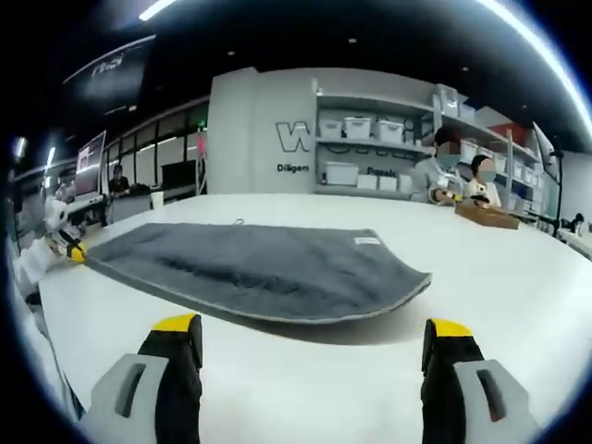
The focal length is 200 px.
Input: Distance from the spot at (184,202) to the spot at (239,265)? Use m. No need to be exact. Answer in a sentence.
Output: I get 0.9 m.
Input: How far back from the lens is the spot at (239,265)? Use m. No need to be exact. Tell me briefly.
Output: About 0.3 m from the camera.
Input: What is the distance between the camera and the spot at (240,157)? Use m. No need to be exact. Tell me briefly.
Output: Roughly 2.6 m.
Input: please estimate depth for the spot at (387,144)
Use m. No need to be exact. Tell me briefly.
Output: Close to 1.9 m.
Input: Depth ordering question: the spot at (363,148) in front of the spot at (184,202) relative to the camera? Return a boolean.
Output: false
